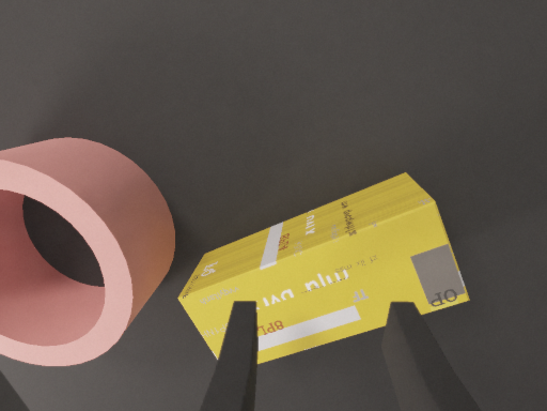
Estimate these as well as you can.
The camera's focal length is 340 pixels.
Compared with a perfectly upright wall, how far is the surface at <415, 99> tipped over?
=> 90°
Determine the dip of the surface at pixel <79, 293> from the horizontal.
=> 90°
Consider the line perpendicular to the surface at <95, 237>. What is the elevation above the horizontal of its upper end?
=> 90°
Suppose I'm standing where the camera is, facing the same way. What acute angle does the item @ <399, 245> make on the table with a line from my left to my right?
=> 26°
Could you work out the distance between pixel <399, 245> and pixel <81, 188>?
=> 124 mm
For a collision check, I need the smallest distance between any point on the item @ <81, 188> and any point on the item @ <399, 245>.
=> 17 mm
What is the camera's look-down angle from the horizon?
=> 69°
